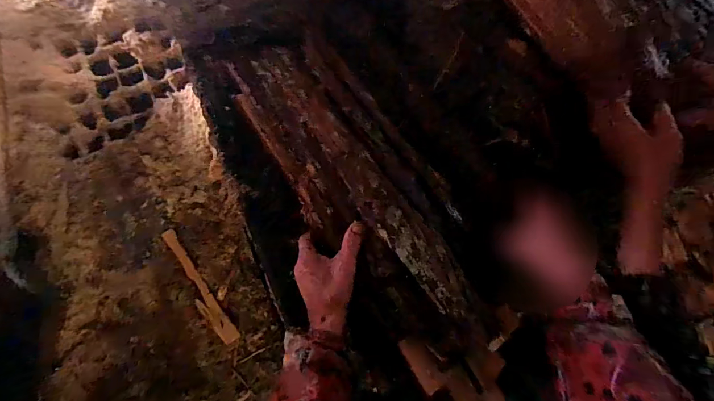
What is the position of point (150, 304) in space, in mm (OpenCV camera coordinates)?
(-724, 364, 1270)

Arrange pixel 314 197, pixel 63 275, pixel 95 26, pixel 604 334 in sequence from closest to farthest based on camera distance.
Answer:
pixel 604 334 → pixel 314 197 → pixel 63 275 → pixel 95 26

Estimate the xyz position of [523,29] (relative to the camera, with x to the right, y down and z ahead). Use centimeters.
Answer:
(27.8, -28.6, 60.5)

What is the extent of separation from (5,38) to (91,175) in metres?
0.602

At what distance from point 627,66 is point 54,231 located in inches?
65.60

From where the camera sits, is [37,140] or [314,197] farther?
[37,140]

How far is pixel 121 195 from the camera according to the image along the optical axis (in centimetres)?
135.1

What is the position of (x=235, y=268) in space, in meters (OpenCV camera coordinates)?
(-0.448, 0.251, 1.335)

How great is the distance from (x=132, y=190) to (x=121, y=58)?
690 mm

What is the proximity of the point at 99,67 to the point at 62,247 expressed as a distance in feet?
2.554

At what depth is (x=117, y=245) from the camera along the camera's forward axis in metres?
1.317

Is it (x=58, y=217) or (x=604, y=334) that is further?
(x=58, y=217)

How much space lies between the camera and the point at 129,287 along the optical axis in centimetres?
127.7

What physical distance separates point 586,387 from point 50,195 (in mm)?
1611

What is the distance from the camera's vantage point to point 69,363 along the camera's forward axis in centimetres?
108.8

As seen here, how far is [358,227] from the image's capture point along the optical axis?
46.1 cm

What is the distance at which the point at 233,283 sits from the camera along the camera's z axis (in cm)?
131.2

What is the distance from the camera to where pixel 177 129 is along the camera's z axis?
4.514 ft

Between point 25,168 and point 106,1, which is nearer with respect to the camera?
point 25,168

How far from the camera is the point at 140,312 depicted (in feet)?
4.071

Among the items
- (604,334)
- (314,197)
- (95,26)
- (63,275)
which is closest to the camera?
(604,334)

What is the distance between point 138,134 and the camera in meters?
1.368

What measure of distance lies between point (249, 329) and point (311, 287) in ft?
3.074
